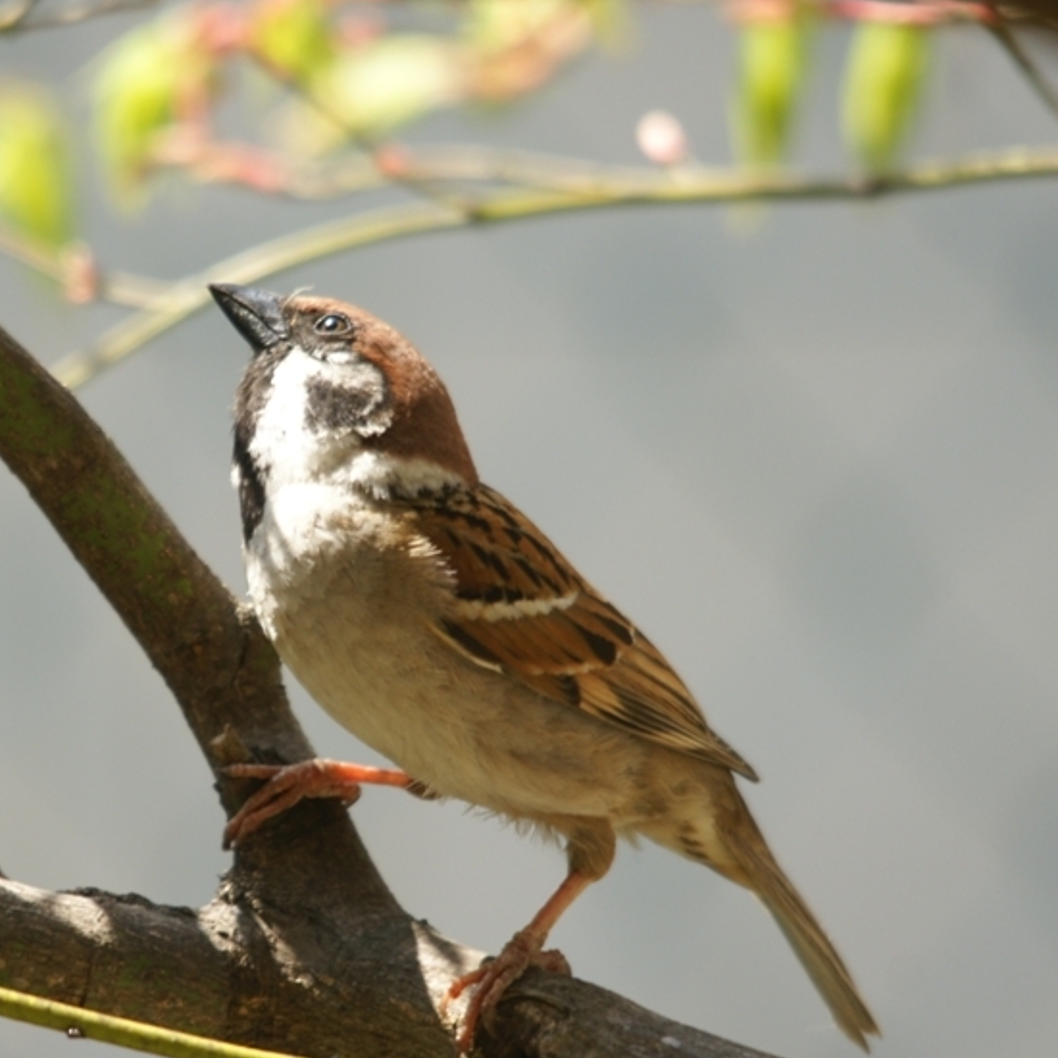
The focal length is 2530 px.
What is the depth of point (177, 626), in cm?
28.4
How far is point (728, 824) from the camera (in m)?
0.34
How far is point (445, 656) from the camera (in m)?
0.32
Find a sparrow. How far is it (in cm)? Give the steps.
Location: (464, 639)
Edge pixels: (210, 289), (860, 1047)
Size in the image = √((860 − 210)² + (1047 − 289)²) = 999 px
Actual size ≈ 13.0 cm
Distance from the camera = focal length × actual size / size in the image = 2530 × 13.0 / 999 = 32.9 cm
